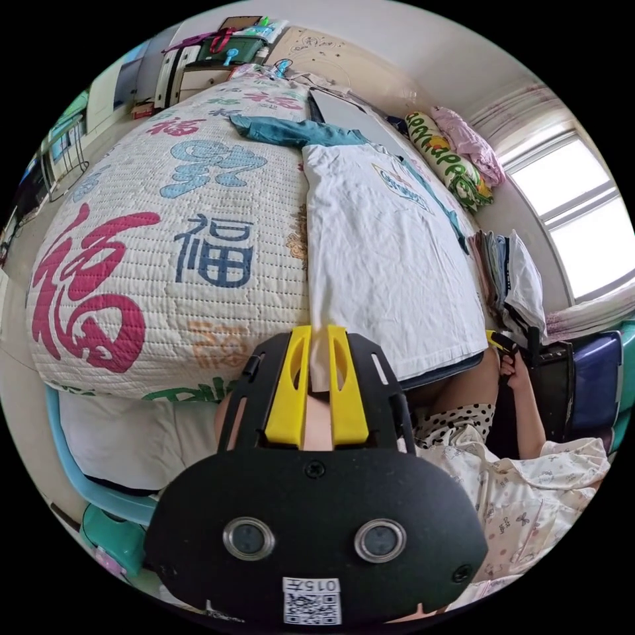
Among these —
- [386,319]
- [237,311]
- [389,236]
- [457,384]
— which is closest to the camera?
[237,311]

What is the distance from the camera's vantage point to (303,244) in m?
0.509

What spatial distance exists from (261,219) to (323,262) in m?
0.221

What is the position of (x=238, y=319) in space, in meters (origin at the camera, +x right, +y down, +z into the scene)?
(-0.179, -0.011, 0.398)

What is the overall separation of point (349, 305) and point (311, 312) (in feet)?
0.355

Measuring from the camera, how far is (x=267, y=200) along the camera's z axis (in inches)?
19.90

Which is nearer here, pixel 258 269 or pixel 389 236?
pixel 258 269

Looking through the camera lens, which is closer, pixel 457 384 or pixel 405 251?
pixel 405 251

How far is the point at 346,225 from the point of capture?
577 millimetres

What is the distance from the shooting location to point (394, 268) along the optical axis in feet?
2.025

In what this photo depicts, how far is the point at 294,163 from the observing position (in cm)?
60.7

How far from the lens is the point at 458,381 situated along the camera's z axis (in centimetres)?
109.0

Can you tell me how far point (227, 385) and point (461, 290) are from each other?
1266mm

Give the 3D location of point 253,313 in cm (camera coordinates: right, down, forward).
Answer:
(-14.8, -2.6, 40.8)

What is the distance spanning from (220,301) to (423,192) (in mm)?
1568

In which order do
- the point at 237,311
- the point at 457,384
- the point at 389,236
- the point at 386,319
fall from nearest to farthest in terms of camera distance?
the point at 237,311 → the point at 386,319 → the point at 389,236 → the point at 457,384

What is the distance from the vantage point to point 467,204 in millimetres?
2533

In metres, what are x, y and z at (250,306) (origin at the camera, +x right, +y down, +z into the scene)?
(-0.153, -0.041, 0.404)

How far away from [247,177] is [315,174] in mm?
260

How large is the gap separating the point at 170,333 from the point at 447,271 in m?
1.196

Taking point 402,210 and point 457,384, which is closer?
point 402,210

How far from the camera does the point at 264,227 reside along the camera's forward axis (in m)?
0.462

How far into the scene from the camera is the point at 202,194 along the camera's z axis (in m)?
0.406
